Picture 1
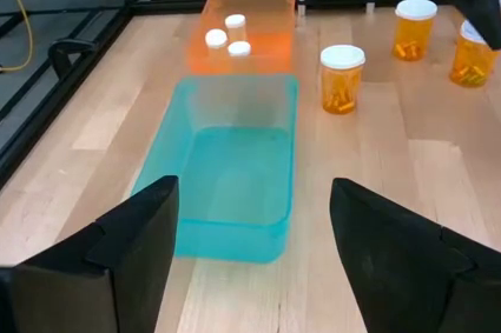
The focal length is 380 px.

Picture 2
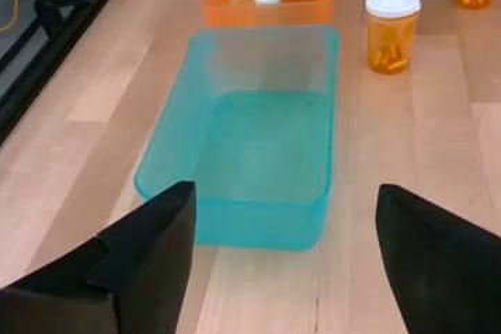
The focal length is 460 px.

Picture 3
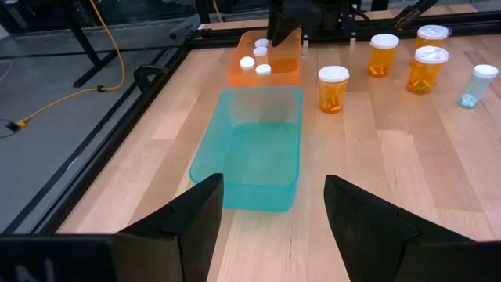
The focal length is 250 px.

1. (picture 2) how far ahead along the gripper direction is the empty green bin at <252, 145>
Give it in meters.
0.267 metres
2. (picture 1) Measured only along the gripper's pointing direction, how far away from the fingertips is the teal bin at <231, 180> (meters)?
0.250 metres
